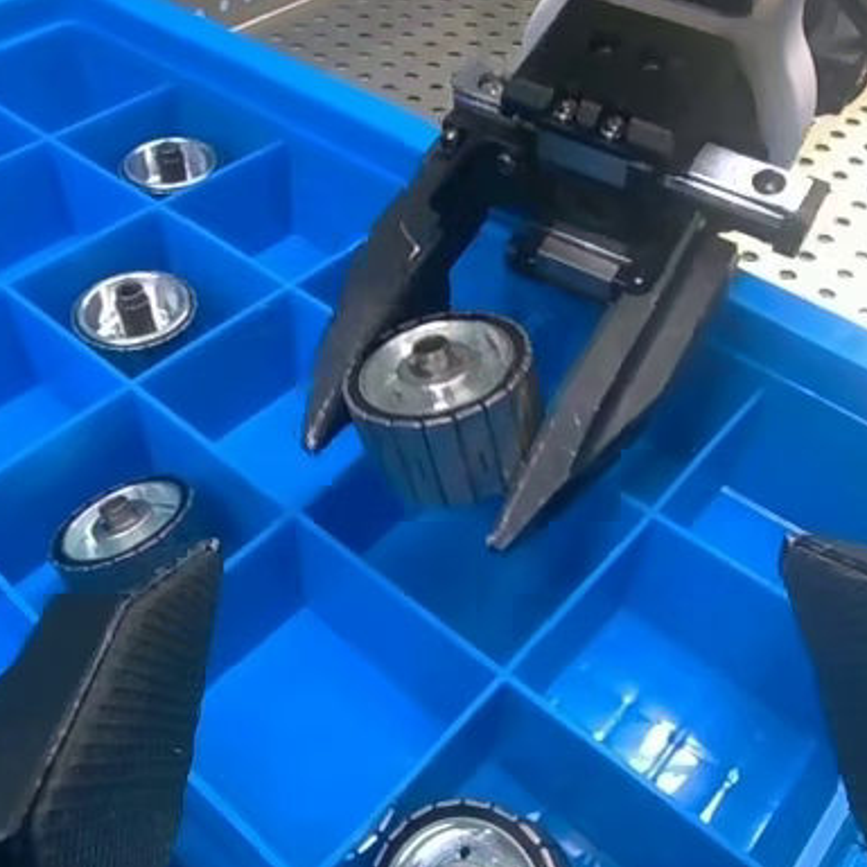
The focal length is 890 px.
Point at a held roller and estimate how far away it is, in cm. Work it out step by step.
Position in the image: (436, 403)
Endpoints: (431, 317), (456, 505)
Span in the image = sqrt((456 - 431)**2 + (505 - 317)**2) = 190 px
True span ~ 3.6 cm
Depth = focal length * true span / span in the image = 890 * 3.6 / 190 = 16.9 cm
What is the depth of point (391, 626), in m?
0.189
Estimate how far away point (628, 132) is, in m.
0.165
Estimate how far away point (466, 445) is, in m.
0.159
